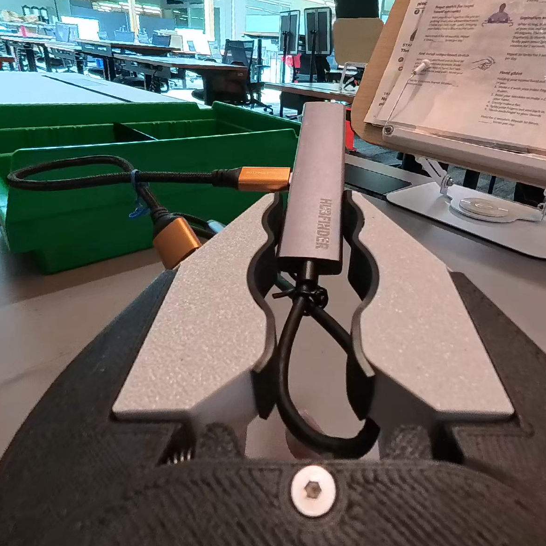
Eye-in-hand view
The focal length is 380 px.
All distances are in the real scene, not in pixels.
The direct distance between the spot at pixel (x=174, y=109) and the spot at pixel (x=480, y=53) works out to 38.7 centimetres.
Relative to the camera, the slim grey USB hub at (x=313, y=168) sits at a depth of 14.6 centimetres.
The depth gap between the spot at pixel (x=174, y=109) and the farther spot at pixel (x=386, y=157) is 323.3 centimetres.
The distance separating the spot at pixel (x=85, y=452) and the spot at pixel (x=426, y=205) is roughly 49.8 centimetres.
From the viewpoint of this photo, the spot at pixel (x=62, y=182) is 17.0 centimetres away.
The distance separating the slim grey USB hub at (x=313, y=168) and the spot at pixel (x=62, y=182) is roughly 10.9 centimetres.
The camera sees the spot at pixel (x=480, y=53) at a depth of 35.6 centimetres.
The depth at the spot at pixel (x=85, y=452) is 6.5 centimetres.
